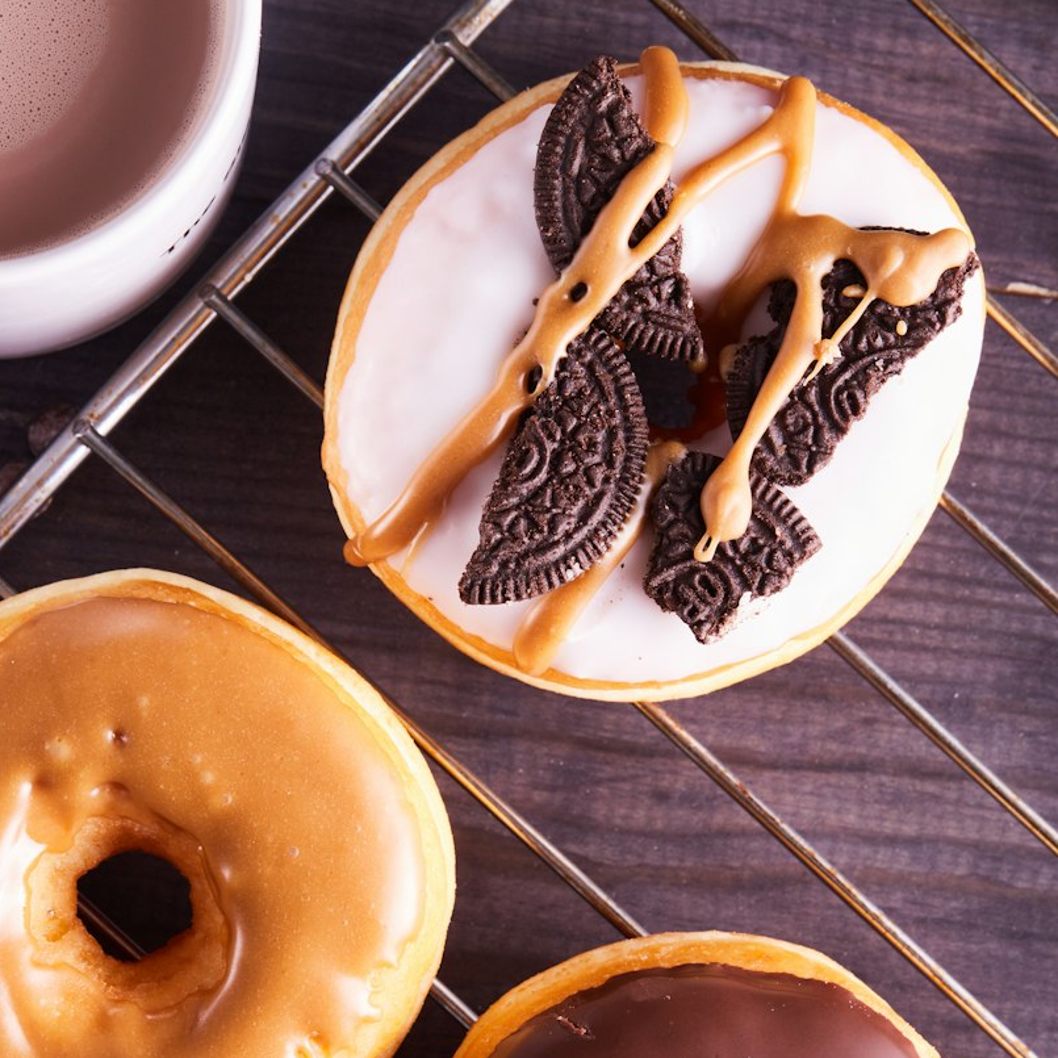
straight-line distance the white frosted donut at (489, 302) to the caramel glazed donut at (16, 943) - 4.3 inches.
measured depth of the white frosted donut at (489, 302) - 14.1 inches.
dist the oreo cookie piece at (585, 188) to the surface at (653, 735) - 3.8 inches.
